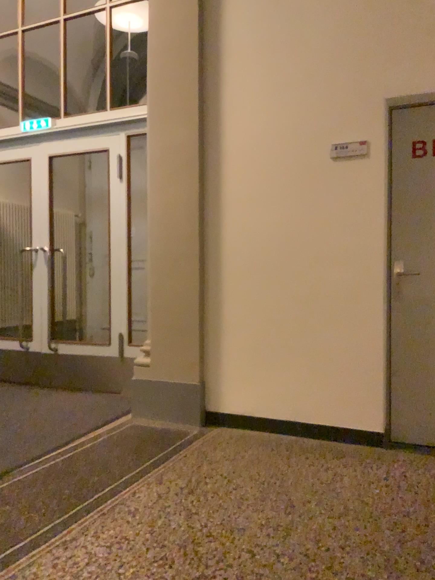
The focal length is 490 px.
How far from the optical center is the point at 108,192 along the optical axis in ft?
13.4

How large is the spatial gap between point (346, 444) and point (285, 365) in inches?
22.9

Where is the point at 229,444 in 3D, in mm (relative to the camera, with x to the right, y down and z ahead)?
(72, 938, 2850)

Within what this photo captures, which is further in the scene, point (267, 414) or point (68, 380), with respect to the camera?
point (68, 380)

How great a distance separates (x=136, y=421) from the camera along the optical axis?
10.7 feet

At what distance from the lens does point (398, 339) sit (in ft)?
9.57

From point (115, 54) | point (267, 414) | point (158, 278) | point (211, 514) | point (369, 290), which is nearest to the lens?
point (211, 514)

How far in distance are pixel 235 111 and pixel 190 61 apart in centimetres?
46

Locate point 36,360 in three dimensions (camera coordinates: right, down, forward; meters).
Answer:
(-1.61, 0.68, 4.35)

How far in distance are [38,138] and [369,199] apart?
119 inches

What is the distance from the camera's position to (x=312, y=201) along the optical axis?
2.99 meters

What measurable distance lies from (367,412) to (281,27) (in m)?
2.42

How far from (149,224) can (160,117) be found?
0.73 m

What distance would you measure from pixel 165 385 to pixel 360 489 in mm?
1508

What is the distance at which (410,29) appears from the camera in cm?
276

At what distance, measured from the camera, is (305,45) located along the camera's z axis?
9.80 feet

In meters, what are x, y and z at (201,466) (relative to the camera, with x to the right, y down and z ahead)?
(-0.08, 0.94, 2.50)

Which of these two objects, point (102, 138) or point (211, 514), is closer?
point (211, 514)

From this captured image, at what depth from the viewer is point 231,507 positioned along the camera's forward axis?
206 cm

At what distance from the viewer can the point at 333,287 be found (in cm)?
295

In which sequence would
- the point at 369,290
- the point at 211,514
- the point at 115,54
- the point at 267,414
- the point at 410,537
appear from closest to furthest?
the point at 410,537
the point at 211,514
the point at 369,290
the point at 267,414
the point at 115,54

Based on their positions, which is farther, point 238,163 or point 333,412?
point 238,163

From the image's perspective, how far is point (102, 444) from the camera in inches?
111
